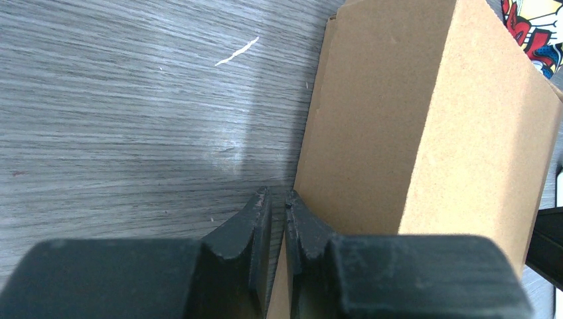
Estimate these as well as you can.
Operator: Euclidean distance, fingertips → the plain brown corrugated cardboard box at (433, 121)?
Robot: Approximately 8.0 cm.
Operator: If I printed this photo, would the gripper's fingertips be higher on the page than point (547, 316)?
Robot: Yes.
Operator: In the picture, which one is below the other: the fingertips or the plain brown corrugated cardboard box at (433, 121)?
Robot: The fingertips.
